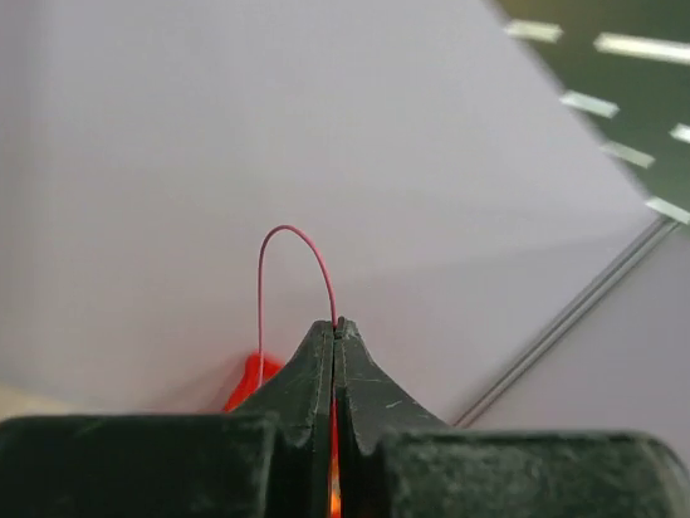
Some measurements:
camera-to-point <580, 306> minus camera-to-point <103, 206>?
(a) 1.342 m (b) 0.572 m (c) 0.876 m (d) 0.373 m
(d) 0.373 m
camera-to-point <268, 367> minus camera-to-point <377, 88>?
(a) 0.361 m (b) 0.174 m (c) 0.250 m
(b) 0.174 m
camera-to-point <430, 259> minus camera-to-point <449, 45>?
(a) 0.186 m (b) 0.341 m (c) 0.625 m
(a) 0.186 m
